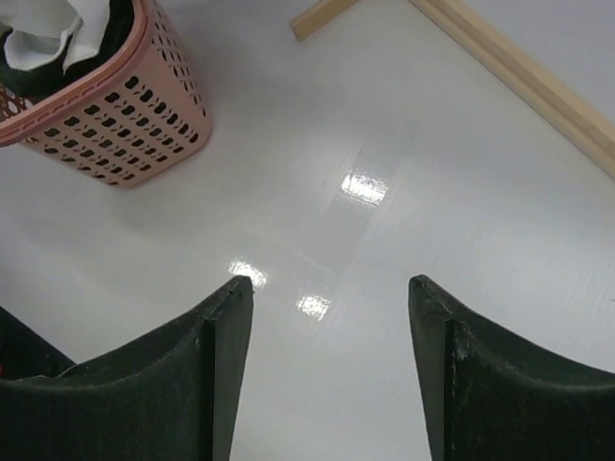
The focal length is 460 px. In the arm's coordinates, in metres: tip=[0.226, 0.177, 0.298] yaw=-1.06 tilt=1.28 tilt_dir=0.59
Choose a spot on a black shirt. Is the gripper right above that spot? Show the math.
Black shirt: pixel (112, 22)
Where the gripper would land: (415, 367)
Error right in the picture ≈ -0.228 m
Error up in the picture ≈ 0.285 m
Picture right, in the arm's axes = (cos(yaw), sin(yaw)) = (cos(-1.06), sin(-1.06)) = (0.489, -0.872)
Picture up, in the arm's axes = (-sin(yaw), cos(yaw)) = (0.872, 0.489)
Move = error right × picture right + error up × picture up = -0.228 × (0.489, -0.872) + 0.285 × (0.872, 0.489) = (0.137, 0.338) m
Goal = tip + move = (0.226, 0.177) + (0.137, 0.338) = (0.363, 0.515) m
Length of the move = √(0.137² + 0.338²) = 0.365 m
Lined up (within 0.02 m)? 0.365 ≥ 0.02, so no
